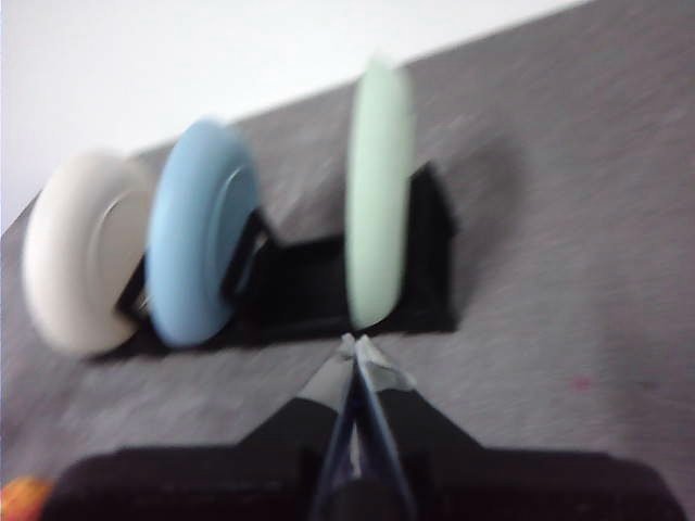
<question>Measure how far the green plate seen at (379, 189) and pixel (188, 403) are from each other. (in millimetres)</question>
<answer>Roughly 286 mm.</answer>
<question>Measure how far pixel (116, 131) and pixel (33, 456) are from each other. (in millimetres)</question>
<answer>Roughly 599 mm.</answer>
<question>Measure how far pixel (373, 202) and pixel (414, 396) are from each other. (in millimetres)</question>
<answer>Roughly 188 mm.</answer>
<question>Measure how far pixel (632, 458) and pixel (386, 423) are from each other. (in millimetres)</question>
<answer>Roughly 255 mm.</answer>
